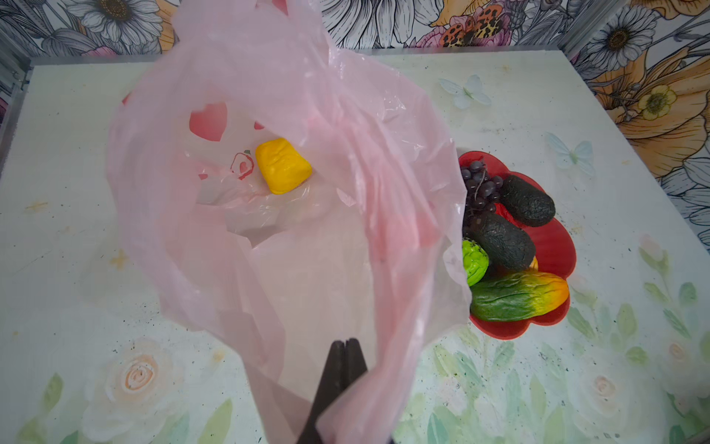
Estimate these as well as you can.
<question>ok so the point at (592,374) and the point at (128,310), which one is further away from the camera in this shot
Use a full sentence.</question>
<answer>Given the point at (592,374) and the point at (128,310), the farther one from the lens is the point at (592,374).</answer>
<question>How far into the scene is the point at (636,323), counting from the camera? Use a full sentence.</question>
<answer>From the viewpoint of this photo, the point at (636,323) is 38.5 cm away.</answer>
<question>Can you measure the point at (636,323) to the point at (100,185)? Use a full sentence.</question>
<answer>The Euclidean distance from the point at (636,323) to the point at (100,185) measures 81.7 cm.</answer>
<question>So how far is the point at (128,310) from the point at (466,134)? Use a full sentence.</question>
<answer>The point at (128,310) and the point at (466,134) sit about 58.7 cm from each other.</answer>
